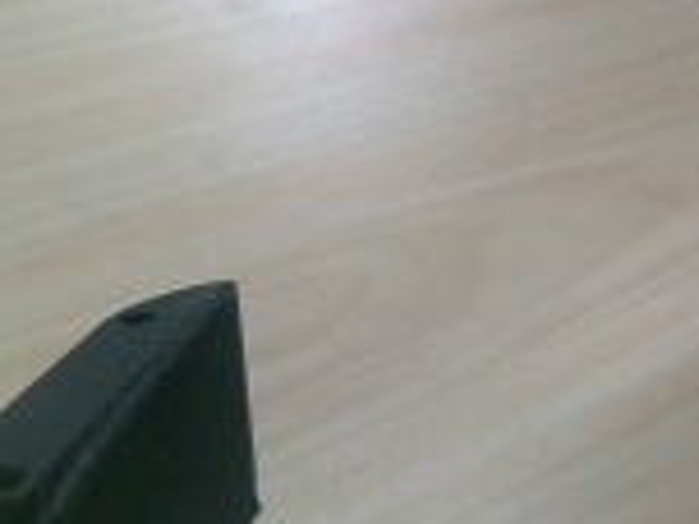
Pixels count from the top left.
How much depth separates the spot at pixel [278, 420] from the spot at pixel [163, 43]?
Approx. 0.077m.
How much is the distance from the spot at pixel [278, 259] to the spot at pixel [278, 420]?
Approx. 0.042m.
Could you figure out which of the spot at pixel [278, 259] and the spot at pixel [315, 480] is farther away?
The spot at pixel [278, 259].
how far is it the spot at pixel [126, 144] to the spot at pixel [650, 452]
Approx. 0.146m.
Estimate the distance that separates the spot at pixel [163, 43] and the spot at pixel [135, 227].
Approx. 0.067m.
